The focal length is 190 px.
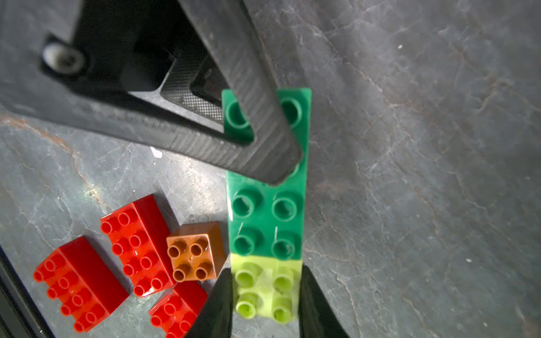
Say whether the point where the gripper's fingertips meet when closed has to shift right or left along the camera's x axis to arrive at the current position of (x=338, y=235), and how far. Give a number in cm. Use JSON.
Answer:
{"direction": "right", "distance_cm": 5.1}

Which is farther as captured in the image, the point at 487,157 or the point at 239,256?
the point at 487,157

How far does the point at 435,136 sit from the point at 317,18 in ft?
0.328

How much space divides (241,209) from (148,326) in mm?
181

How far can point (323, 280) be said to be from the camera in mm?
141

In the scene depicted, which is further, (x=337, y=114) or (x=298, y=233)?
(x=337, y=114)

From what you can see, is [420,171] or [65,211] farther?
[65,211]

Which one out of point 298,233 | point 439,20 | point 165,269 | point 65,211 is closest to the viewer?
point 298,233

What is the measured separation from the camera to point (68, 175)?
0.516 ft

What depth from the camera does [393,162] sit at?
0.405ft

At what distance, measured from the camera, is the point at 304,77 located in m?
0.123

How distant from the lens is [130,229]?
5.40 inches

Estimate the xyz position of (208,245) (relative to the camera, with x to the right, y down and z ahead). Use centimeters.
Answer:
(-3.9, 4.9, 13.0)

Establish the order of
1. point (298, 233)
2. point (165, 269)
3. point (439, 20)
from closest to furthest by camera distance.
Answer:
point (298, 233), point (439, 20), point (165, 269)

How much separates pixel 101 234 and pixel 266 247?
0.543 feet

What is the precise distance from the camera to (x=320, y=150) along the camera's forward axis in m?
0.128

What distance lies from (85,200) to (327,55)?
21.5cm

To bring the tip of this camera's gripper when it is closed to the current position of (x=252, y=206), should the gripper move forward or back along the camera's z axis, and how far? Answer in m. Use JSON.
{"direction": "back", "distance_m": 0.023}

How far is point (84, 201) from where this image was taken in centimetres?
16.0

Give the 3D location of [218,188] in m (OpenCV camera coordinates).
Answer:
(-0.035, 0.014, 0.142)

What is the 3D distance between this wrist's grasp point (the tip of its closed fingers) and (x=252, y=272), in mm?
19

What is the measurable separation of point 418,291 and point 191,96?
0.634 ft

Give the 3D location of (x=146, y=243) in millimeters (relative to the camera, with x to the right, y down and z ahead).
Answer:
(-86, 50, 137)

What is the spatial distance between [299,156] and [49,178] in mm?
218

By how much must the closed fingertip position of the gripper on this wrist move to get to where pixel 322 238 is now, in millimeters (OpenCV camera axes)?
(40, -4, 42)

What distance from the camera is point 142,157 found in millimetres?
146

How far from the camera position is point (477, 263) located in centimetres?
12.6
